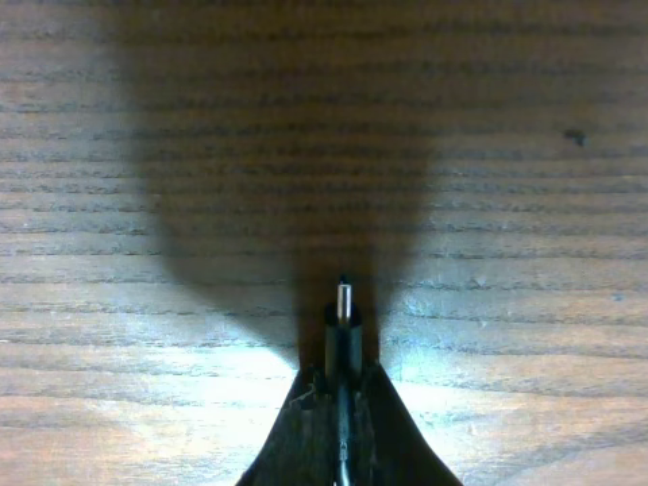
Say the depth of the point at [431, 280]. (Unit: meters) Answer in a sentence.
Measured from the camera, the point at [431, 280] is 0.083 meters away.
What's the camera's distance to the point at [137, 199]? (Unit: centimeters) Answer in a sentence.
The range from the camera to the point at [137, 199] is 7.4 centimeters.
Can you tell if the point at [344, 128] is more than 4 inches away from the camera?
No.
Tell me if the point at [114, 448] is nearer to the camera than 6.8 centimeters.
No.
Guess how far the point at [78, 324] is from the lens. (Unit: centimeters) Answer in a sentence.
In this image, the depth of the point at [78, 324] is roughly 8.9 centimeters.
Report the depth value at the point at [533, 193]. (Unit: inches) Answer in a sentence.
From the viewpoint of this photo, the point at [533, 193] is 2.9 inches away.
